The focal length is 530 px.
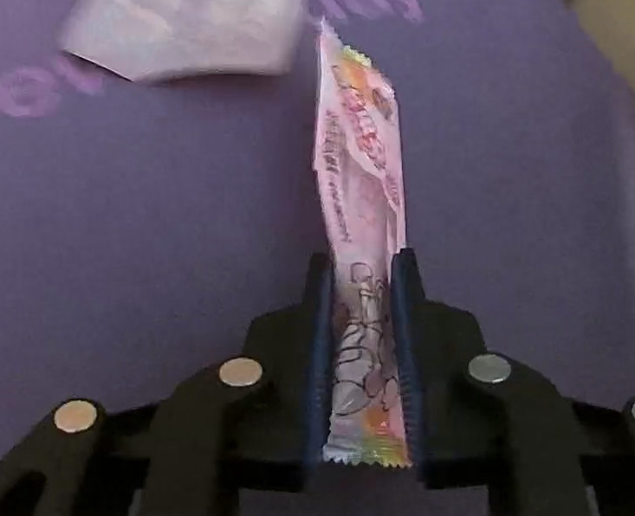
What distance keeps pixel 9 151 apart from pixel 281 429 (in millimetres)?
111

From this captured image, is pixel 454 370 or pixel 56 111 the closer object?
pixel 454 370

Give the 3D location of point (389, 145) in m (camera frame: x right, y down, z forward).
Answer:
(0.020, -0.031, 0.143)

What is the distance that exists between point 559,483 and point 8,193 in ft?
0.455

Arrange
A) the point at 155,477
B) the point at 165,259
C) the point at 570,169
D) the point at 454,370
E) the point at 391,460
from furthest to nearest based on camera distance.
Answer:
the point at 570,169
the point at 165,259
the point at 391,460
the point at 454,370
the point at 155,477

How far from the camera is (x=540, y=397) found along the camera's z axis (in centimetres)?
7.3

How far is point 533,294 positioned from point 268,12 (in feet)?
0.427

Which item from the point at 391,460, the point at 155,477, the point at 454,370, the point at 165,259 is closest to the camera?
the point at 155,477

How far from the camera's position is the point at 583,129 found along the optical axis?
7.53 inches

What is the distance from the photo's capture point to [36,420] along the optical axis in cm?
10.9

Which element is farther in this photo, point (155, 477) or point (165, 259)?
point (165, 259)

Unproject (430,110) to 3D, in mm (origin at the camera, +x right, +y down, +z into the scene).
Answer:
(39, -50, 175)

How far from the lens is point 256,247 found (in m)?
0.140

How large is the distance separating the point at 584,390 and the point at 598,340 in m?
0.018

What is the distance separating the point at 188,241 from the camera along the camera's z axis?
13.6 centimetres

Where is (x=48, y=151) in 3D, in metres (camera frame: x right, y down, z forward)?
(-0.076, -0.026, 0.134)

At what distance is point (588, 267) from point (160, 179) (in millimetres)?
138

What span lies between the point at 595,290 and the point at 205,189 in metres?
0.127

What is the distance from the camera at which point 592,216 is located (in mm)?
173

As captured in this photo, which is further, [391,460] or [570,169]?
[570,169]

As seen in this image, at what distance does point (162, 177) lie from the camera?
0.141 meters

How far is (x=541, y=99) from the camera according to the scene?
0.632 ft

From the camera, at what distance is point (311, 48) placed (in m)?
0.172
